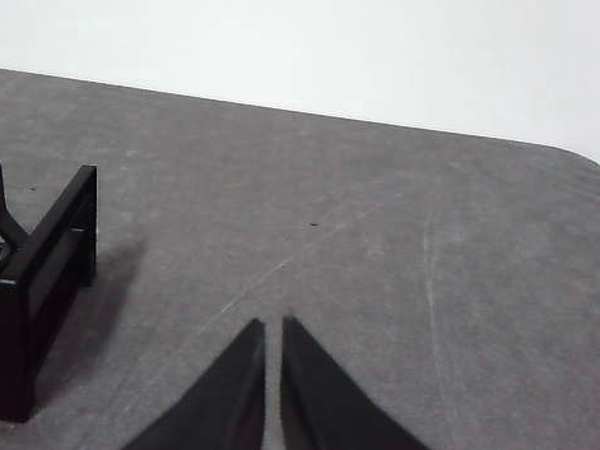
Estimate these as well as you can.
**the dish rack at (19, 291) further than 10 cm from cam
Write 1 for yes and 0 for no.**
1

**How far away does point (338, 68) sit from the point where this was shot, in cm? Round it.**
71 cm.

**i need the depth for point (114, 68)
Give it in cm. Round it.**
70 cm.

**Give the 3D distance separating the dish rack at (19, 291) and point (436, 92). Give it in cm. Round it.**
60 cm.

